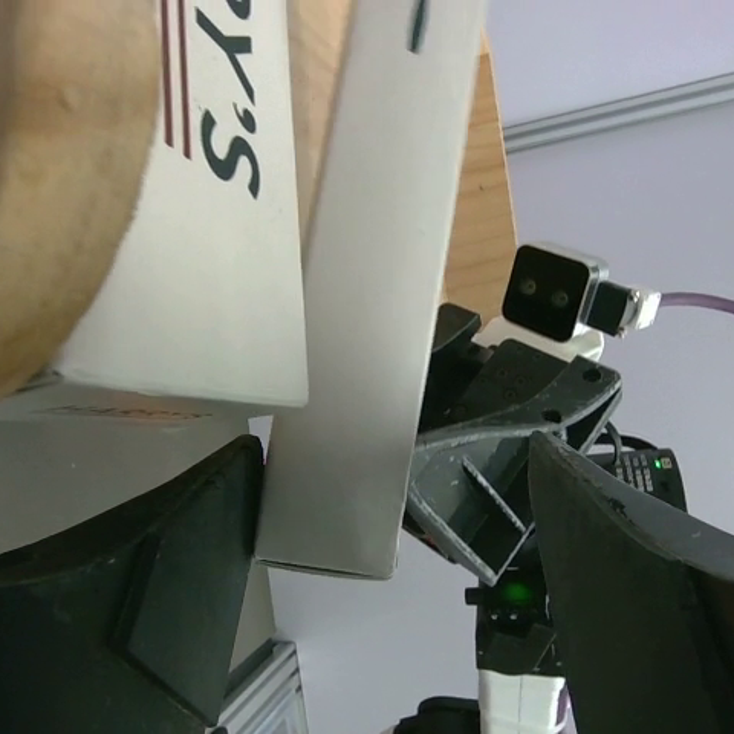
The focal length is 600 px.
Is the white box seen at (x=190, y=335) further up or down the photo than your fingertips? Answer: Up.
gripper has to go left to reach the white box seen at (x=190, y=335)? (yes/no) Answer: Yes.
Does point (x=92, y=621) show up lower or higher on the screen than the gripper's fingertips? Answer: Lower.
